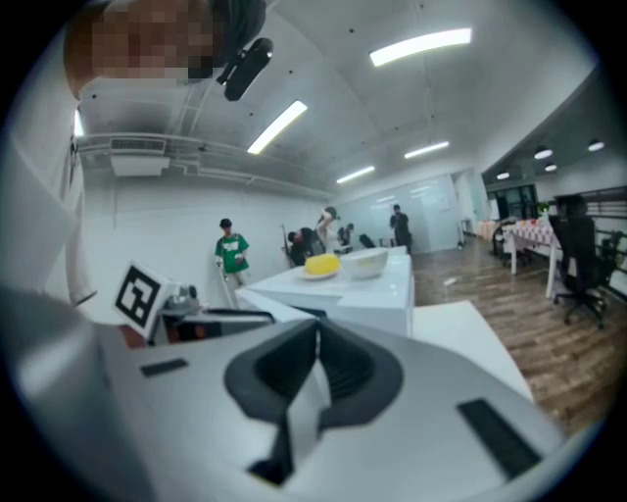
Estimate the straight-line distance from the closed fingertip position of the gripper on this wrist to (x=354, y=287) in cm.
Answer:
16.9

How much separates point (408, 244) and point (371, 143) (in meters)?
3.241

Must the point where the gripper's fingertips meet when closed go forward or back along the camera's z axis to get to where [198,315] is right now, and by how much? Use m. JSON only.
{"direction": "forward", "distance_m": 0.032}

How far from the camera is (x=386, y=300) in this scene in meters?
0.182

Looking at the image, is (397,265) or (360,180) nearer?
(397,265)

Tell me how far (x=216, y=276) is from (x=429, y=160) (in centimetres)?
675.1

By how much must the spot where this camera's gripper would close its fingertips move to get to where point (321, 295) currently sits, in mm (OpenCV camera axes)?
(18, 35, 153)

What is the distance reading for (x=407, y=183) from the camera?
4.312 meters

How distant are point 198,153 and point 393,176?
553.1 centimetres

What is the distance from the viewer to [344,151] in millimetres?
4291

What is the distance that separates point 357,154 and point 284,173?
242.8 centimetres

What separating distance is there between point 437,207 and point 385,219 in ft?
5.862

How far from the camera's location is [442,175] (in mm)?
3557

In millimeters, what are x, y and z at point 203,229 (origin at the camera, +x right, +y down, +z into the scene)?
(-2291, -354, 2577)

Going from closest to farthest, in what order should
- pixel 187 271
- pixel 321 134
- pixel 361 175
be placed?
pixel 187 271 < pixel 321 134 < pixel 361 175

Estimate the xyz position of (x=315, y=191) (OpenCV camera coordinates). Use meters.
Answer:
(0.004, -1.903, 4.872)

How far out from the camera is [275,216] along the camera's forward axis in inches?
158.61

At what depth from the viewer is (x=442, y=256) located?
339.5 cm

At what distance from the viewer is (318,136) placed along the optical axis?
132.35 inches

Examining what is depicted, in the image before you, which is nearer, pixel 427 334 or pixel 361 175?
pixel 427 334

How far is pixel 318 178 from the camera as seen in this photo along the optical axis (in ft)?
17.731

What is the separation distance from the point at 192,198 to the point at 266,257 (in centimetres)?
215.3

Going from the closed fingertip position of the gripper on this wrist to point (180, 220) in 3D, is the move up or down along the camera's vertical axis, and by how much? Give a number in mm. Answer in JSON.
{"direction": "up", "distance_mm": 579}

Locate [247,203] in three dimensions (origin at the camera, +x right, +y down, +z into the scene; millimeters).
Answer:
(-1711, -1097, 3424)

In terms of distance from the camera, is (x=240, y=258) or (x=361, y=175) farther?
(x=361, y=175)

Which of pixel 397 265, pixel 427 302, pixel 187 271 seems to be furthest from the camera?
pixel 187 271

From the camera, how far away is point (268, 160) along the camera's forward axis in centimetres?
367.4
